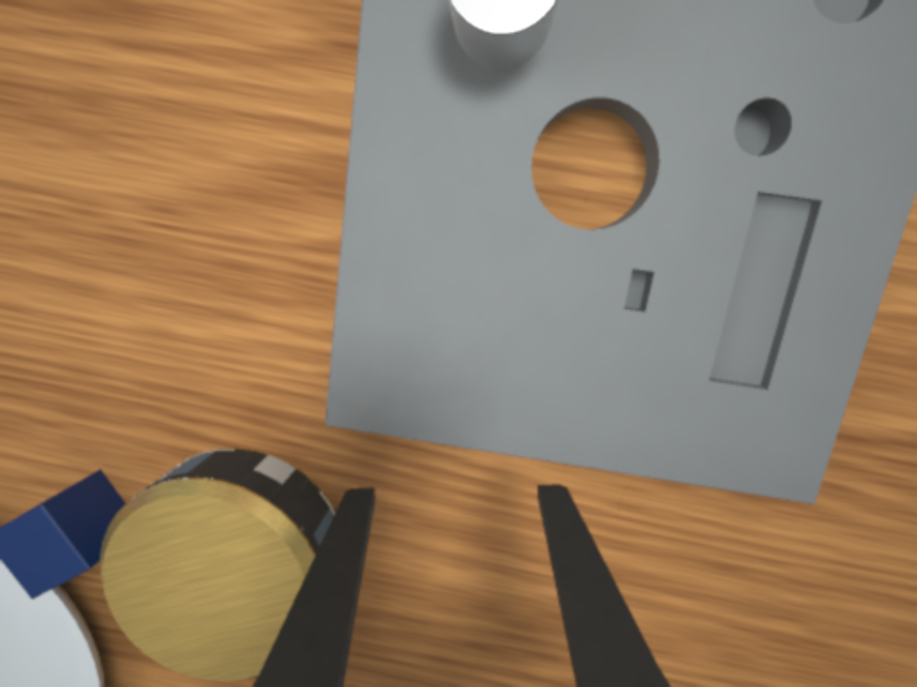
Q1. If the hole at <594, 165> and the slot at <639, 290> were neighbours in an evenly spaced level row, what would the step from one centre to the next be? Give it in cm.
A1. 4

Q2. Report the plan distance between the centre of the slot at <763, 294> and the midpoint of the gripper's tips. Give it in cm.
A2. 11

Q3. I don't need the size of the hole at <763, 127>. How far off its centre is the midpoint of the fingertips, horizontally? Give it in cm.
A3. 13

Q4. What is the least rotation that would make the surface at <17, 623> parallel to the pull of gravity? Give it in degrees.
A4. 90

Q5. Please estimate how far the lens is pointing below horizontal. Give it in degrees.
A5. 77

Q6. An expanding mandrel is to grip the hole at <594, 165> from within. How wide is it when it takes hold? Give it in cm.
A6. 4

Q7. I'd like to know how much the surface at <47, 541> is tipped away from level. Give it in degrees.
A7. 0

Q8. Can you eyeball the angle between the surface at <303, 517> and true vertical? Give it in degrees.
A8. 0

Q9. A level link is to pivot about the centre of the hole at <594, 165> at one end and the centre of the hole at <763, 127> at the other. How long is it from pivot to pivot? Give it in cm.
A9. 5

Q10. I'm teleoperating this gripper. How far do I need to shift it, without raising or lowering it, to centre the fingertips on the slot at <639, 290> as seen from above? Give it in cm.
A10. 7

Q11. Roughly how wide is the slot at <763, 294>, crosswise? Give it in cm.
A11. 2

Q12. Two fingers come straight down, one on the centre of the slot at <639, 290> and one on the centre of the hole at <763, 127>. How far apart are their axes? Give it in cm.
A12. 6

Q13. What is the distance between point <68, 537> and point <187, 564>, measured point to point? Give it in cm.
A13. 5

